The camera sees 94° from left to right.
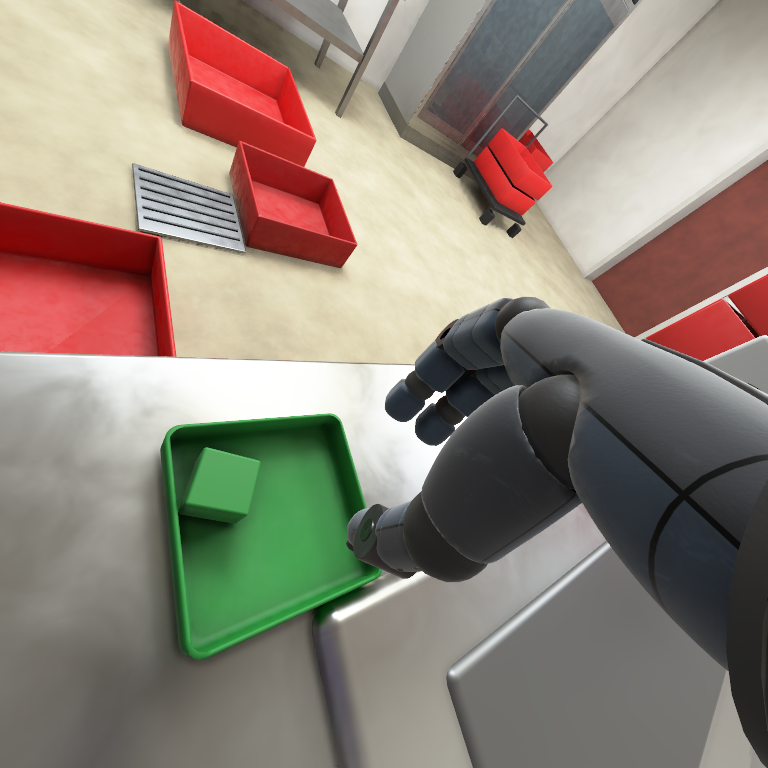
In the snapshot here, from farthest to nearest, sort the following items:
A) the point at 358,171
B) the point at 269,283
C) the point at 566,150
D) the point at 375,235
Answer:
the point at 566,150, the point at 358,171, the point at 375,235, the point at 269,283

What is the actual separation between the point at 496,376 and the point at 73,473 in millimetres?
240

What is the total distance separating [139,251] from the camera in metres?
1.184

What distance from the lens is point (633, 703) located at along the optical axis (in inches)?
13.49

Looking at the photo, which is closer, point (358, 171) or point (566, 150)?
point (358, 171)

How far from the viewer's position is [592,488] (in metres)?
0.056

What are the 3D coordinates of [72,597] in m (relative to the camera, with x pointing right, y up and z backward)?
(-0.160, -0.110, -0.183)

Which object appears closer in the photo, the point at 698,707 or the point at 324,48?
the point at 698,707

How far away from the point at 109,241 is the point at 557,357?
1.446 metres

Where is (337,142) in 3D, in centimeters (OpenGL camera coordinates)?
(-34.8, 180.5, -266.9)

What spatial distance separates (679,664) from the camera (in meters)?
0.416

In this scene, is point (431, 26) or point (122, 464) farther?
point (431, 26)

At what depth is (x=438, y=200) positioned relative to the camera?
3297 mm

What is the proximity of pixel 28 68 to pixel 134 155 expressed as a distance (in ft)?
1.511

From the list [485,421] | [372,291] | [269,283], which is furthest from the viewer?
[372,291]

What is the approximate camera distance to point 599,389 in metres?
0.061

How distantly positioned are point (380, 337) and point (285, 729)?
1.728 m

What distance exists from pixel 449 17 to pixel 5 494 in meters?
4.315

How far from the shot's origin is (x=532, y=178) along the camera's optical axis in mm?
3460

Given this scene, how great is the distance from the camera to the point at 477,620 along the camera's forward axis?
29.2 cm

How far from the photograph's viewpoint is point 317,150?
2.437 metres

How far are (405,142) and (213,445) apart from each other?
4092mm

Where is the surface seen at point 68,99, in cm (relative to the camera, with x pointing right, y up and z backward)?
(-128.4, 115.8, -145.3)
